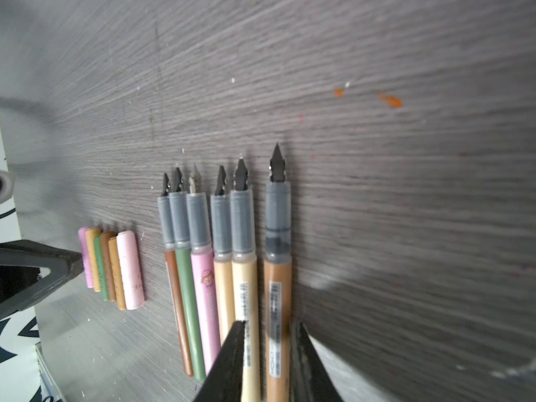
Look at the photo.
sideways and up-down gripper shift to the brown pen seen at (x=163, y=200) = Left by 2.4 inches and up by 1.2 inches.
the pink cap seen at (x=127, y=245) left-right offset from the gripper axis = Left by 4.2 inches.
TCP approach distance the pink cap seen at (x=127, y=245) = 3.2 inches.
distance from camera to the brown pen seen at (x=163, y=200) = 5.2 inches.
